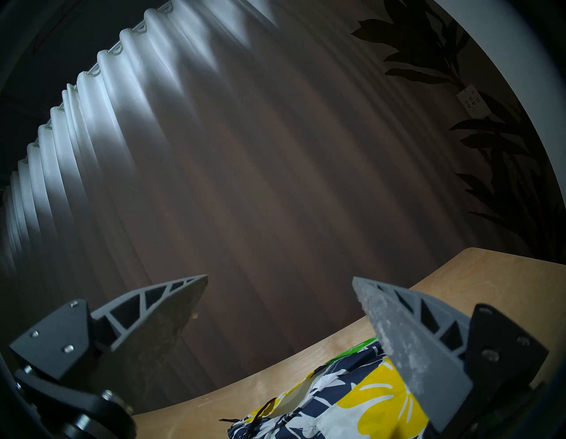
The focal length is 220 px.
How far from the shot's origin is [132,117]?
1.15 m

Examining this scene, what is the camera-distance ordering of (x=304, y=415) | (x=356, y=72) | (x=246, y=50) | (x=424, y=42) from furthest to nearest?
(x=246, y=50) > (x=356, y=72) > (x=424, y=42) > (x=304, y=415)

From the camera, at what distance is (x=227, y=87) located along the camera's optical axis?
1032 mm

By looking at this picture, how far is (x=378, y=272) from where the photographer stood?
0.89 metres

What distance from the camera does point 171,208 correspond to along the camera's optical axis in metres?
1.07

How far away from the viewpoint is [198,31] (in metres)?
1.09

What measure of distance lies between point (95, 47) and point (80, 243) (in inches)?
55.79

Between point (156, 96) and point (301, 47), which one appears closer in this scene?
point (301, 47)

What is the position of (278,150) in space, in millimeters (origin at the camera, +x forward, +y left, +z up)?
(968, 8, 308)

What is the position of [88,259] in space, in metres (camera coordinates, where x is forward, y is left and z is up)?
(1.125, 1.144, -0.247)

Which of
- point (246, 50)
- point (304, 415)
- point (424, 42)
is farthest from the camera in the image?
point (246, 50)

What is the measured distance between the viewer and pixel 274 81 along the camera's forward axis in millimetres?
990

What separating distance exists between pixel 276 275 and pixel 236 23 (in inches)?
54.63

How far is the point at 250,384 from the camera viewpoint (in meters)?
0.43

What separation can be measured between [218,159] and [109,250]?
817 mm

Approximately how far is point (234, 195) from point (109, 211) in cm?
77.8

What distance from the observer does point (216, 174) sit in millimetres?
1017

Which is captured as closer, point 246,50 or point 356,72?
point 356,72

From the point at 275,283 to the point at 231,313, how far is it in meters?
0.26

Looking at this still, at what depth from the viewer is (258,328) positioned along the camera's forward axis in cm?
97.1

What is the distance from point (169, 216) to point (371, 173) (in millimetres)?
993

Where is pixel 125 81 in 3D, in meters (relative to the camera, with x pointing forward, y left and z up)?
(1.178, 0.995, 0.877)

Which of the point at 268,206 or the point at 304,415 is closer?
the point at 304,415
